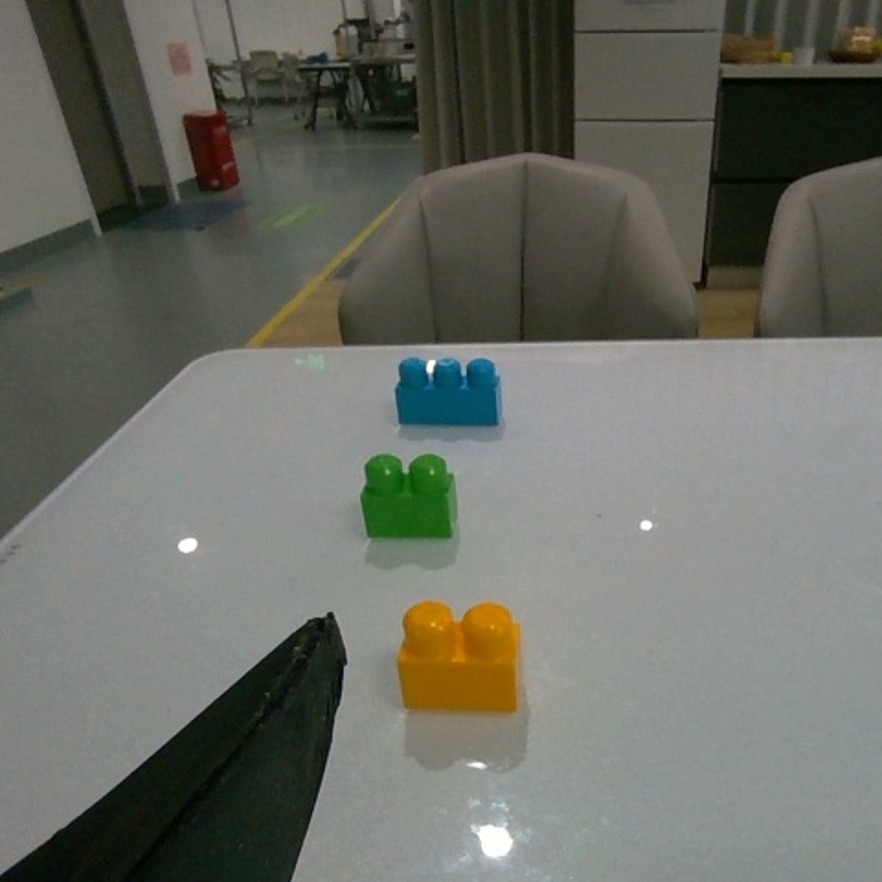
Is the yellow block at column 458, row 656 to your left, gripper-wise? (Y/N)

Y

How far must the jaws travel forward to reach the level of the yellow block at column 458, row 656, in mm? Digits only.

202

